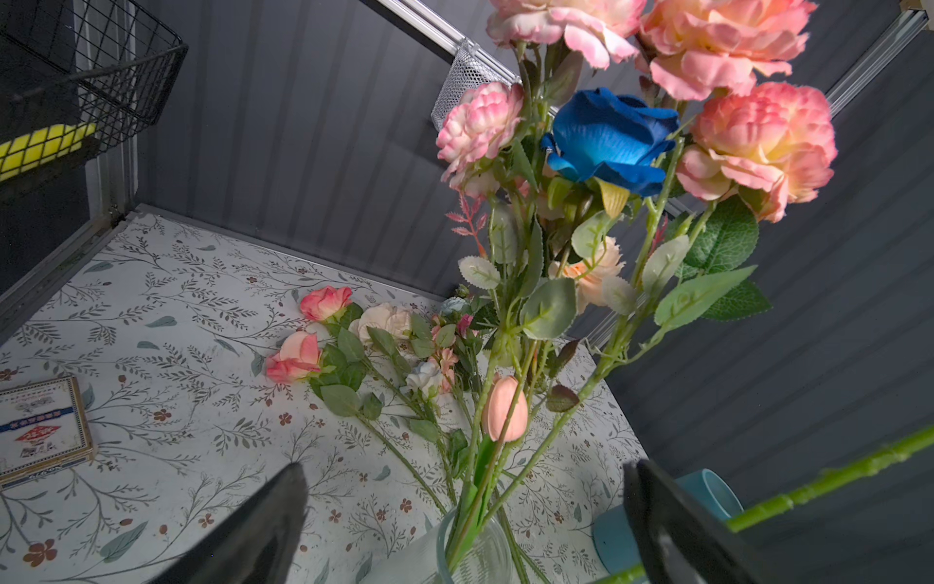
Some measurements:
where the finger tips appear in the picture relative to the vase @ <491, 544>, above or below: above
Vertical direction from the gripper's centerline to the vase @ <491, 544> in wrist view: down
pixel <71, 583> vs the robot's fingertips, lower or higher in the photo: lower
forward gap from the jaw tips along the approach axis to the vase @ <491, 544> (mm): 95
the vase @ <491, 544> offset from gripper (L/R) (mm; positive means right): 22
